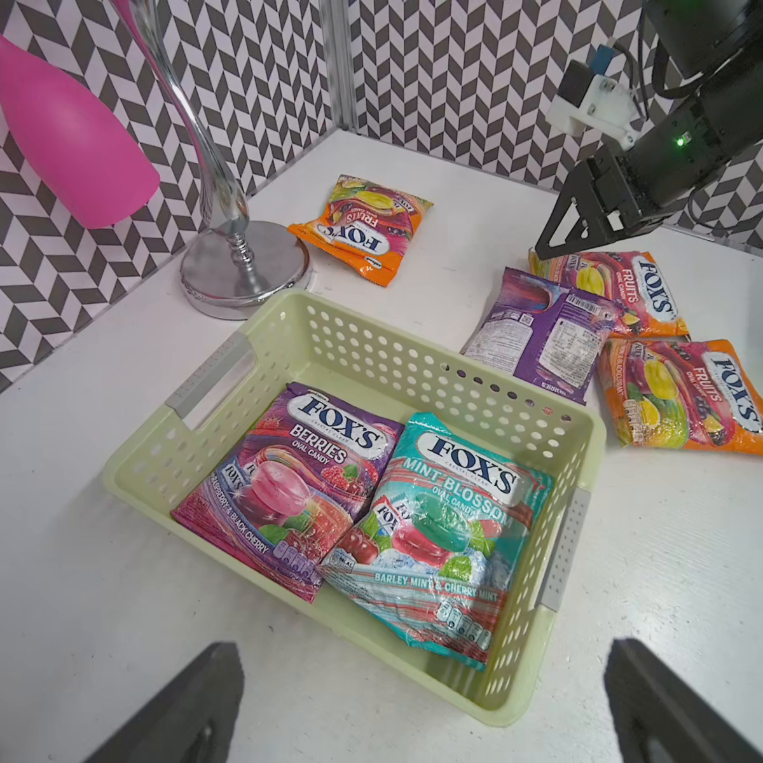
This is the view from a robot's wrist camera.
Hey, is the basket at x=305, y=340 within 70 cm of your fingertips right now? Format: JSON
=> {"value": true}
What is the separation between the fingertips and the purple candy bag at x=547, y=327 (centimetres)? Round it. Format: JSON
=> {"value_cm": 41}
